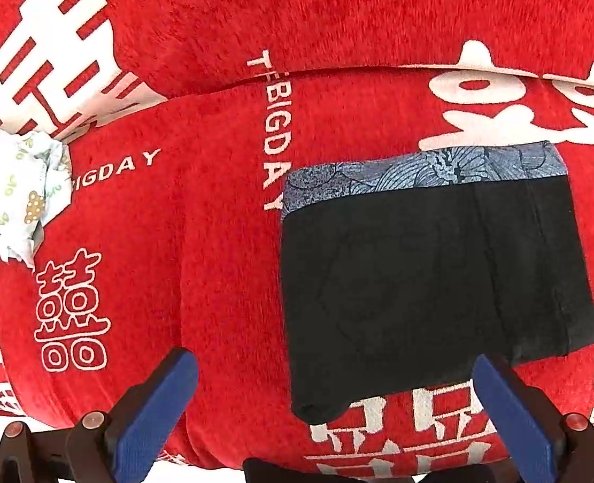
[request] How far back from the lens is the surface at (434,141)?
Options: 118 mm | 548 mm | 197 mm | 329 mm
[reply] 329 mm
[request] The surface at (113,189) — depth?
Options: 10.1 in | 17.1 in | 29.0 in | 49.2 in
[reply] 17.1 in
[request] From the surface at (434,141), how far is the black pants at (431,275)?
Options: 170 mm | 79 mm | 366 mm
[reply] 170 mm
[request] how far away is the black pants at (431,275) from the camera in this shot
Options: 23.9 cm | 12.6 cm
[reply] 23.9 cm
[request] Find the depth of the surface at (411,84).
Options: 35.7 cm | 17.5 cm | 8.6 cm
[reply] 35.7 cm
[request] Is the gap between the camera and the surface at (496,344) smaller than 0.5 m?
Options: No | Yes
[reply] Yes
